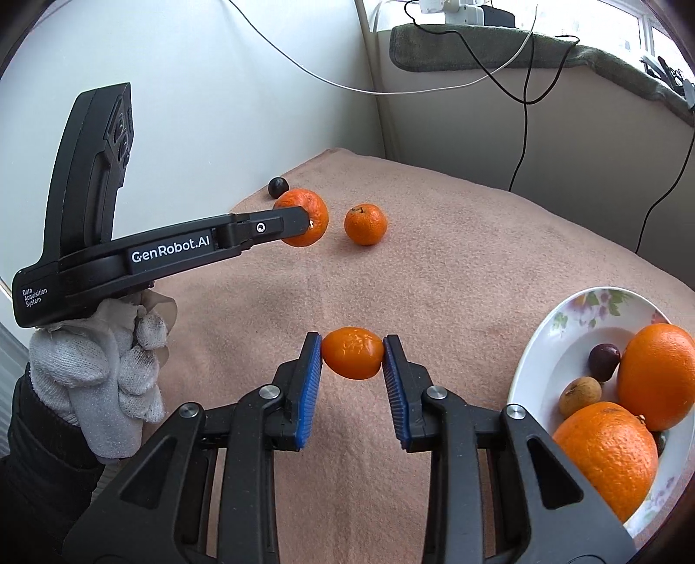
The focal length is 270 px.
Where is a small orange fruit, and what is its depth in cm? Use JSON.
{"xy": [351, 351], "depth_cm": 10.4}
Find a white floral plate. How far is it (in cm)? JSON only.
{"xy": [573, 332], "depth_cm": 12.0}
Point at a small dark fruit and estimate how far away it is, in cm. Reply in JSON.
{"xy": [278, 185], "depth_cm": 31.8}
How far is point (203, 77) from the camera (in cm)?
20.4
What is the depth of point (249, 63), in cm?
23.3
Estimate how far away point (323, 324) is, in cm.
19.2
